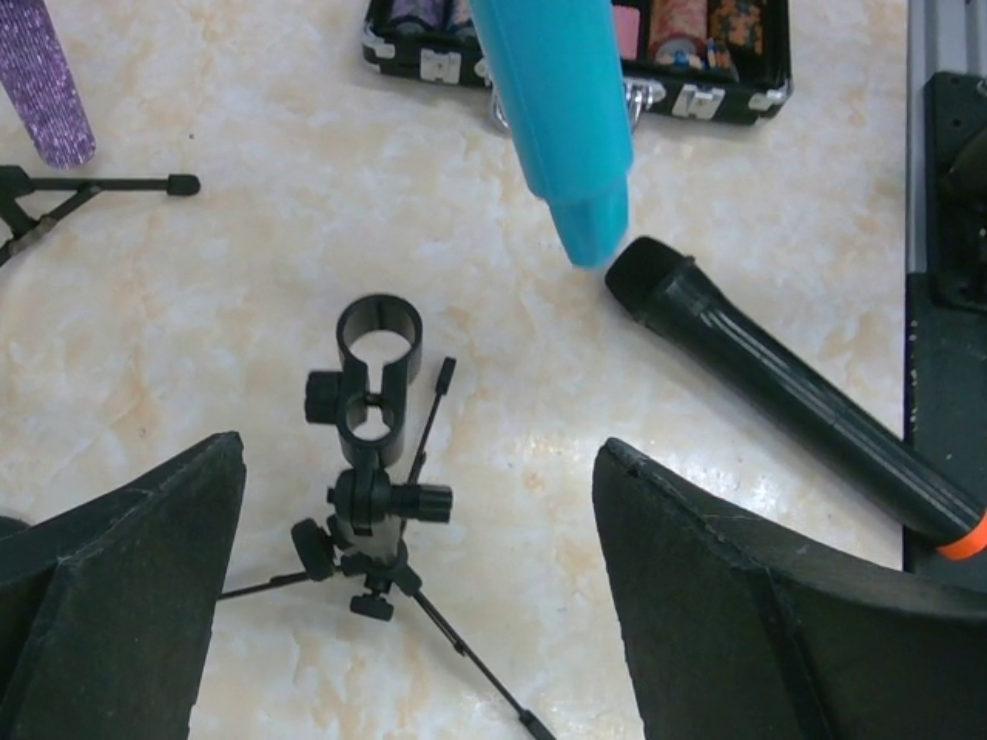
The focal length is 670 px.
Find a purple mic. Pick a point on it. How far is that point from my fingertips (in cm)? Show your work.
Where the fingertips would meet: at (411, 456), depth ≈ 14.9 cm
Purple mic: at (13, 39), depth ≈ 35.4 cm
Ahead = object depth - fingertip depth = 35.4 - 14.9 = 20.5 cm
Right of the fingertips ≈ -21.4 cm
Down from the fingertips ≈ -19.7 cm
Total distance = sqrt(ahead^2 + right^2 + down^2) = sqrt(20.5^2 + (-21.4)^2 + (-19.7)^2) = 35.6 cm
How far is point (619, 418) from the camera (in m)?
0.400
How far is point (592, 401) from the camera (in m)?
0.404
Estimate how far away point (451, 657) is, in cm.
35.0
